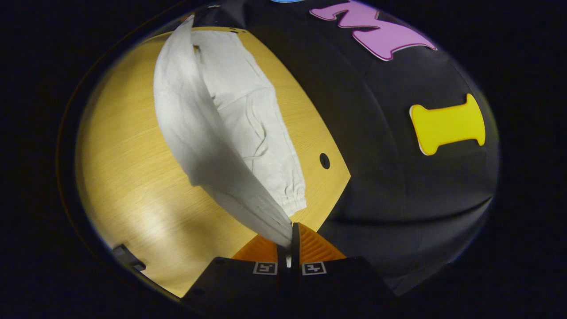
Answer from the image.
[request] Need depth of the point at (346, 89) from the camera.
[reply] 36.0 centimeters
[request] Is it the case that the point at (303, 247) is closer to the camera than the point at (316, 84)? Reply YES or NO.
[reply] YES
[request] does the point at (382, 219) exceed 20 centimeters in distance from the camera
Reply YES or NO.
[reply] YES
